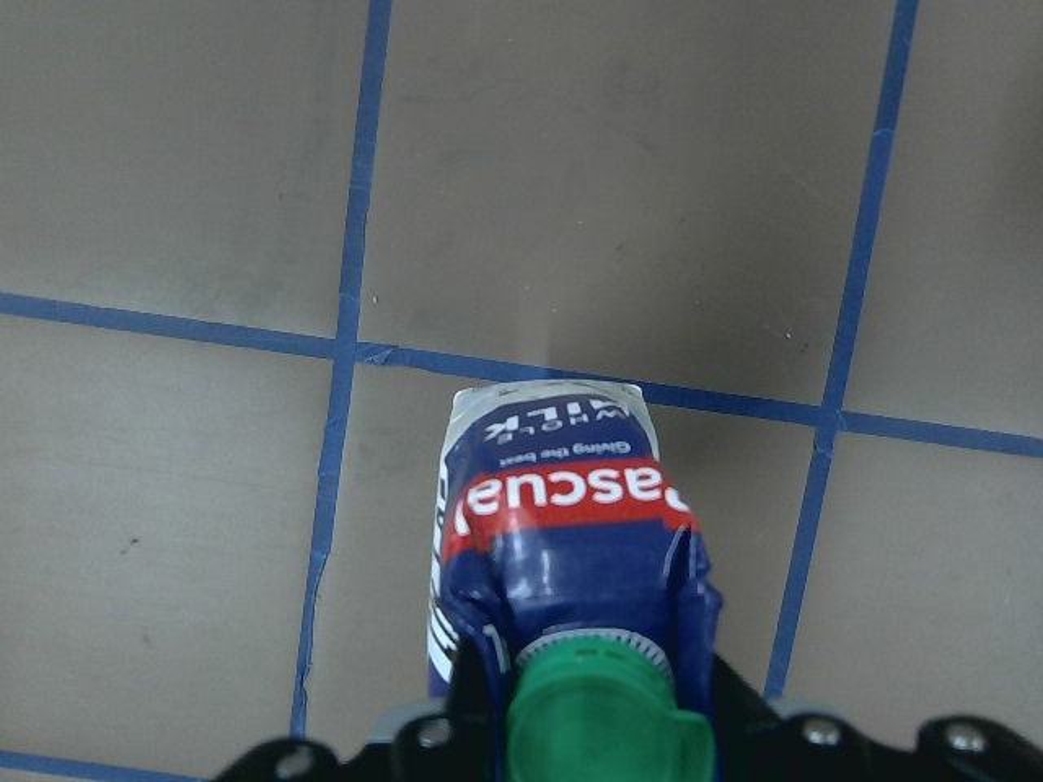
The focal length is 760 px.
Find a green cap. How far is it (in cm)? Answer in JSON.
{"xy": [595, 716], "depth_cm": 12.1}
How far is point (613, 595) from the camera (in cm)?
13.5
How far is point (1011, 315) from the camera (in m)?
0.36
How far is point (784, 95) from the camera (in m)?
0.35
